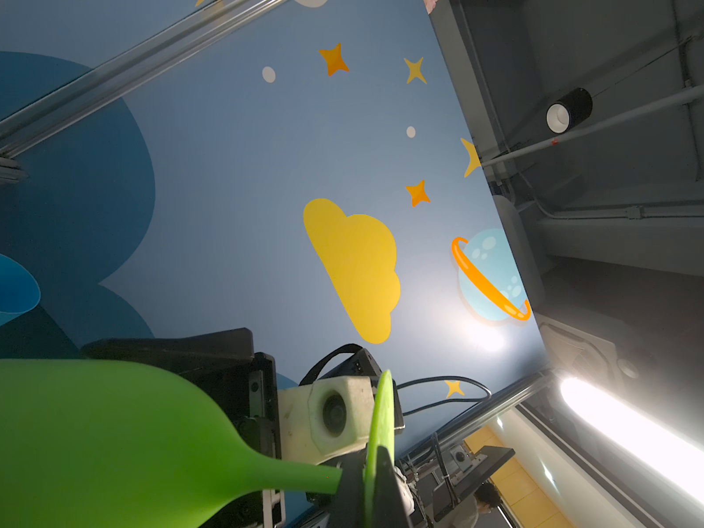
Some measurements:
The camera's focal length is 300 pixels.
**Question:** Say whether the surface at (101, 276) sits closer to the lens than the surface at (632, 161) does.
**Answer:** Yep

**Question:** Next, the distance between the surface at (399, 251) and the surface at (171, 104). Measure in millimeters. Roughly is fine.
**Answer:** 536

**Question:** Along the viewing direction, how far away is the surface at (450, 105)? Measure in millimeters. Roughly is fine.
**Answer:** 680

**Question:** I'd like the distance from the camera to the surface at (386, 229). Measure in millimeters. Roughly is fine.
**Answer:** 702

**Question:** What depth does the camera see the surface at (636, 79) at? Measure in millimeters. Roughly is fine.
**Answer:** 2148

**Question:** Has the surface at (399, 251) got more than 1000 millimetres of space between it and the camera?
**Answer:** Nope

